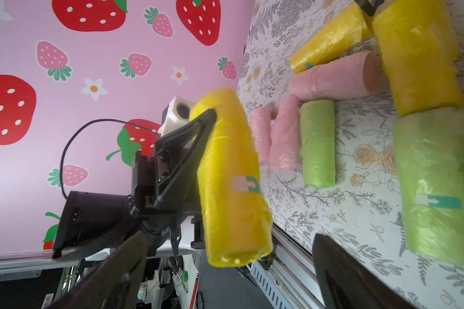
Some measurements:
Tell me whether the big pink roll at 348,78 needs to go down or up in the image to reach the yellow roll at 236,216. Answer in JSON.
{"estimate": "down"}
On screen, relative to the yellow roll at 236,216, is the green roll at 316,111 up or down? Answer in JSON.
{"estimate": "up"}
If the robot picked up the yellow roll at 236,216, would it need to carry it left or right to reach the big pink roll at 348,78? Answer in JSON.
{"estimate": "right"}
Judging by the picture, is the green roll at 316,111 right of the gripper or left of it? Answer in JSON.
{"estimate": "right"}
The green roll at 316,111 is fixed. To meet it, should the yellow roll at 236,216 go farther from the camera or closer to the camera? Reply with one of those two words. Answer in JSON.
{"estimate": "farther"}
